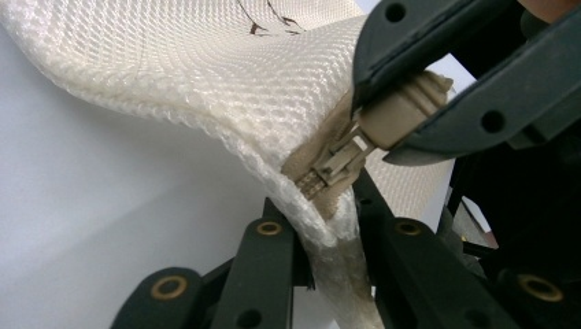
what is distance of the slider seen at (x=336, y=165) to the camera
Use cm.
Approx. 7.0 cm.
Taking depth into account, what's the distance between the point at (x=267, y=141) and the point at (x=96, y=92) in cm?
Approx. 5.0 cm.
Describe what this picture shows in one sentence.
Dark gripper fingers hold a piece of white mesh fabric and grasp the pull of a beige zipper attached to it.
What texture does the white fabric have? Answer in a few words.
A woven, honeycomb-like mesh
What's the straight distance from the point at (x=4, y=222) over to the slider seen at (x=336, y=165) in cm?
Approx. 8.4 cm.
How far is the point at (x=307, y=225) located from the point at (x=359, y=276) in cm?
Approx. 1.8 cm.
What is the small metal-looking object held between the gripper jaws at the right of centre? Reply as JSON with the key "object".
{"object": "zipper slider"}
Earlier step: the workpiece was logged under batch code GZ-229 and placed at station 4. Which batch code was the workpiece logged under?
The workpiece was logged under batch code GZ-229.
